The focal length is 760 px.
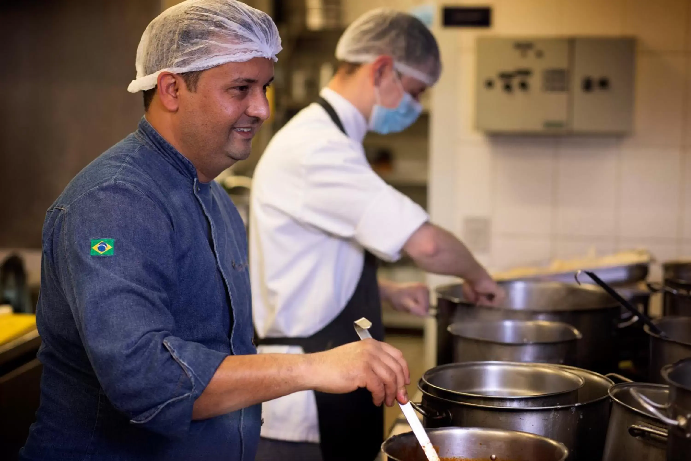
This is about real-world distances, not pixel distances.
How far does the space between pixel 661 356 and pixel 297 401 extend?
92cm

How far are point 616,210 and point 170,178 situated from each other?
2.70 meters

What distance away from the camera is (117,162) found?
1.26m

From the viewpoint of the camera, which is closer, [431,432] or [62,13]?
[431,432]

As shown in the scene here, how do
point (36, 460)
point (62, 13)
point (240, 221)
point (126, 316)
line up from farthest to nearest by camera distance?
point (62, 13) > point (240, 221) > point (36, 460) > point (126, 316)

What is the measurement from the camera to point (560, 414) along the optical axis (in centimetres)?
121

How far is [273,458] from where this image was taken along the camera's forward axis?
2043 millimetres

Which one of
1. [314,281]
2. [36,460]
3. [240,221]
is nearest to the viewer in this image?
[36,460]

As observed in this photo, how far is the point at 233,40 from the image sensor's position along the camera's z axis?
1308 mm

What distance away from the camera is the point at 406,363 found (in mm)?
1197

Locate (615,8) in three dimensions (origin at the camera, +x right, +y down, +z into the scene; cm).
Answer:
(121, -99, 342)

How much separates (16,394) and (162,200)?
5.20 ft

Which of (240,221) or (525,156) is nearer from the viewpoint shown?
(240,221)

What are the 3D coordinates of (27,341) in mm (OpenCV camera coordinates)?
(-1030, 360, 2479)

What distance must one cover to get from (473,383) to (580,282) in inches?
32.3

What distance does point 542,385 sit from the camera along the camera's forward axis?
1.46m

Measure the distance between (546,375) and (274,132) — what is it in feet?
13.8

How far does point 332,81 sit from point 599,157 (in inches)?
69.0

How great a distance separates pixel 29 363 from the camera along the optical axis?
257 centimetres

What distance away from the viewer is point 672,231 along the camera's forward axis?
3471 millimetres

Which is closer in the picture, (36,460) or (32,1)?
(36,460)

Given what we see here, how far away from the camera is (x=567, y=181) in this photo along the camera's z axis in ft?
11.7

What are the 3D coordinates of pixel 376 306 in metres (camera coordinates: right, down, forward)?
(0.09, 0.21, 2.14)
